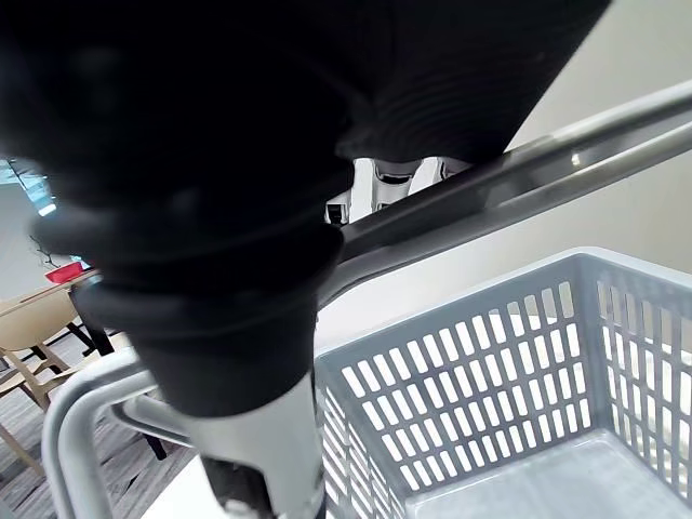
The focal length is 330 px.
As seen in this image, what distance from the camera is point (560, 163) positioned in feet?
0.330

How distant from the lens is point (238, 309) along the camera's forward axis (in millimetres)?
61

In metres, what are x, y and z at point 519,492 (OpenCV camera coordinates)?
(0.169, 0.204, 0.301)

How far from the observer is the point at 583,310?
0.270 metres

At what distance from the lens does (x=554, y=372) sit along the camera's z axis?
0.957 ft

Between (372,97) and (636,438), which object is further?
(636,438)

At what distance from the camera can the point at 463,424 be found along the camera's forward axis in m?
0.315

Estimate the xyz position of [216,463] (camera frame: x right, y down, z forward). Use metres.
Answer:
(-0.029, 0.046, 0.079)

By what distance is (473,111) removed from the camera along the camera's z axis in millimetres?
74

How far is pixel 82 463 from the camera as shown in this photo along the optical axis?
115 millimetres

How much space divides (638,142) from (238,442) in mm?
143

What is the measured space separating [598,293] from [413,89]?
27.6 cm

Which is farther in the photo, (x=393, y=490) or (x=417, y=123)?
(x=393, y=490)

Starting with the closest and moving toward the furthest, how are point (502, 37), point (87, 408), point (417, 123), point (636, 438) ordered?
1. point (502, 37)
2. point (417, 123)
3. point (87, 408)
4. point (636, 438)

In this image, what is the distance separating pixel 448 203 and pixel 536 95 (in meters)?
0.035

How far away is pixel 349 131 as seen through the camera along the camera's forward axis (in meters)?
0.067

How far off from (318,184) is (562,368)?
328 millimetres

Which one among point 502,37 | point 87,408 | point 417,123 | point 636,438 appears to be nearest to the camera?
point 502,37

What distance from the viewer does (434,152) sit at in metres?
0.090

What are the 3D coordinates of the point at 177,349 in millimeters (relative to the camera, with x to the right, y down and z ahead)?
(-31, 15, 64)

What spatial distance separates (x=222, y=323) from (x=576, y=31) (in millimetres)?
82

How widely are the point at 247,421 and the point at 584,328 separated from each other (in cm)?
30.9

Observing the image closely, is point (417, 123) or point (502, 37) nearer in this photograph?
point (502, 37)
